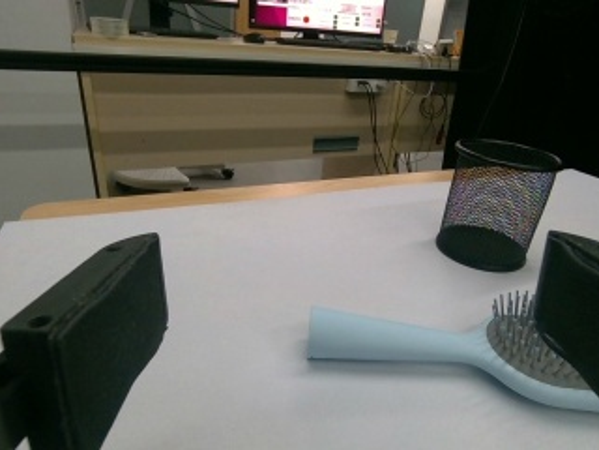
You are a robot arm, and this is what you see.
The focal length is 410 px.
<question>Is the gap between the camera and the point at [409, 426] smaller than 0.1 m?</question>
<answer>No</answer>
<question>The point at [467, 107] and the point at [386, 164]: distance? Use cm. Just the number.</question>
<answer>40.9</answer>
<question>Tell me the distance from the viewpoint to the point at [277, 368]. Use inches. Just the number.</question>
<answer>9.3</answer>
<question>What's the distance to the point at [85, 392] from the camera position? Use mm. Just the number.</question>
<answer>61</answer>
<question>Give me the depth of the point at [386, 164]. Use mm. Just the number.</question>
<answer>1778</answer>
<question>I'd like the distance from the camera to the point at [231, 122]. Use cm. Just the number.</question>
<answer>146.7</answer>
